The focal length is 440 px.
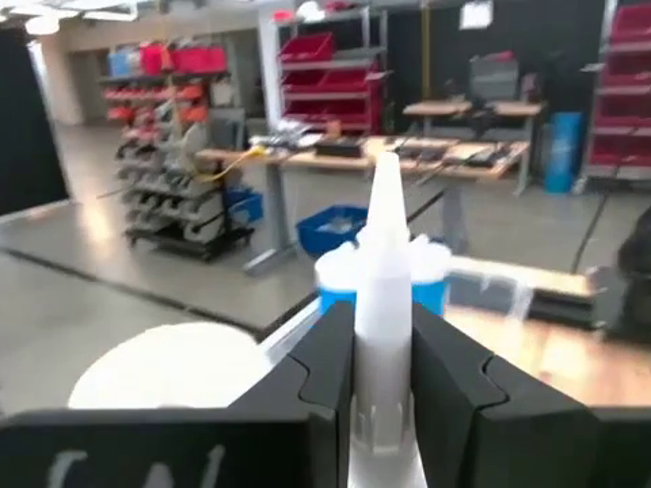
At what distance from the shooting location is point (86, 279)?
295.1 cm

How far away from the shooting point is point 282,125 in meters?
2.85

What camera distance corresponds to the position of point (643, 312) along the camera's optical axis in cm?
56.9

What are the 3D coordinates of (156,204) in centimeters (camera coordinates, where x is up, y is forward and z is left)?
(28.8, 318.8, 121.1)

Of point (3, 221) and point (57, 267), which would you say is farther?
point (3, 221)

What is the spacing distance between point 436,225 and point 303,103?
2.48 metres

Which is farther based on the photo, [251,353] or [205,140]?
[205,140]

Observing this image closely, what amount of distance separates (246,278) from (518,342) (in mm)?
2330

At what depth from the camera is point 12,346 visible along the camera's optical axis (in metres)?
2.25

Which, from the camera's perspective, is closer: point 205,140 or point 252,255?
point 205,140

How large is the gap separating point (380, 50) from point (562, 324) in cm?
461.0

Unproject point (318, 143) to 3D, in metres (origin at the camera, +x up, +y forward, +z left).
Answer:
(0.556, 2.426, 0.039)

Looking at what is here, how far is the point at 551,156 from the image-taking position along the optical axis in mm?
3769

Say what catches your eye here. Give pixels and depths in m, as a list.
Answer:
- white nozzle [384, 258]: 0.081 m

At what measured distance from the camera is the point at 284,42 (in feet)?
16.63

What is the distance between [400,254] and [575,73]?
441.7cm

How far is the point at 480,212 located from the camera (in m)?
3.62

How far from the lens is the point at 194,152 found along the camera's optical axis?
109.32 inches
